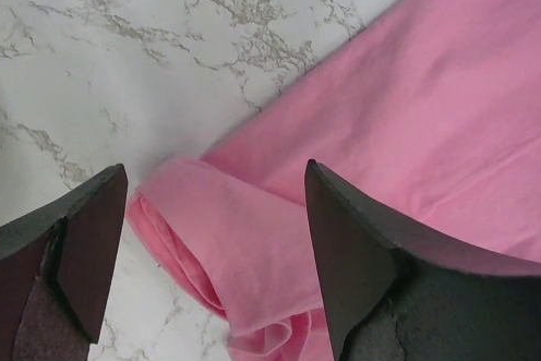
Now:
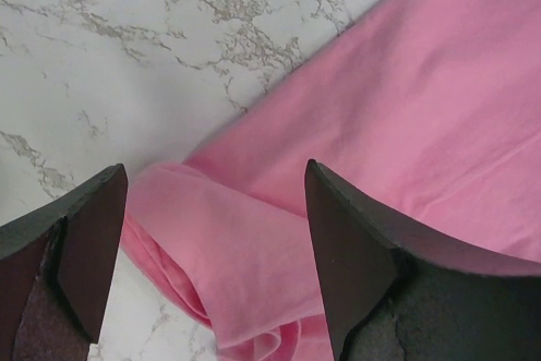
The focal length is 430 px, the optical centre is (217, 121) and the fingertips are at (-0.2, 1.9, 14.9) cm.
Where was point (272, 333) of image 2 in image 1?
[283, 323]
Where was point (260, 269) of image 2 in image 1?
[273, 261]
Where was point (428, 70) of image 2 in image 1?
[435, 73]
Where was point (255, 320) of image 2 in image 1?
[267, 310]
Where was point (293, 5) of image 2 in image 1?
[307, 11]
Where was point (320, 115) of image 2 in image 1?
[331, 115]
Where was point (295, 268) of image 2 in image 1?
[306, 261]
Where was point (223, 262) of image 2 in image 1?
[237, 254]
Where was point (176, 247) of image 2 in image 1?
[192, 238]
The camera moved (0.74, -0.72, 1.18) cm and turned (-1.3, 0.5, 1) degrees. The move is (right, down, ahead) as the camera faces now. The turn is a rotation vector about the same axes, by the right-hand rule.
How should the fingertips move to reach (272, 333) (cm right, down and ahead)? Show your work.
Same point in image 1: (283, 323)
Lens distortion: small
Without the rotation = (283, 323) rotated by (1.3, -0.5, -1) degrees = (282, 310)
Shift in y = 310 - 333 = -23 px
Pixels from centre = 310 - 121 = 189 px
Depth = (focal length · move down - pixels from centre · move ahead) / shift = (430 · (-0.72) - 189 · 1.18) / (-23) = (-309.6 - 223.02) / (-23) = -532.62 / (-23) = 23.2 cm
Right of the camera = (x - centre x) · depth / focal length = (272 - 217) · 23.2 / 430 = 3.0 cm
Down from the camera = (y - centre y) · depth / focal length = (333 - 121) · 23.2 / 430 = 11.4 cm
Offset = (right, down, depth) - fingertips = (3.0, 11.4, 23.2) - (-0.2, 1.9, 14.9) = (3.2, 9.5, 8.3) cm
Would closing now pinch that exact spot? no
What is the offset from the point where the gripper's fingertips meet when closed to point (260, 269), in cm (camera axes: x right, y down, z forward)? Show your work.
Same point in image 1: (273, 261)
Lens distortion: small
Without the rotation = (273, 261) rotated by (1.3, -0.5, -1) degrees = (271, 249)
Shift in y = 249 - 269 = -20 px
Pixels from centre = 249 - 121 = 128 px
Depth = (focal length · move down - pixels from centre · move ahead) / shift = (430 · (-0.72) - 128 · 1.18) / (-20) = (-309.6 - 151.04) / (-20) = -460.64 / (-20) = 23.0 cm
Right of the camera = (x - centre x) · depth / focal length = (260 - 217) · 23.0 / 430 = 2.3 cm
Down from the camera = (y - centre y) · depth / focal length = (269 - 121) · 23.0 / 430 = 7.9 cm
Offset = (right, down, depth) - fingertips = (2.3, 7.9, 23.0) - (-0.2, 1.9, 14.9) = (2.5, 6.0, 8.1) cm
Would closing now pinch that exact spot? no
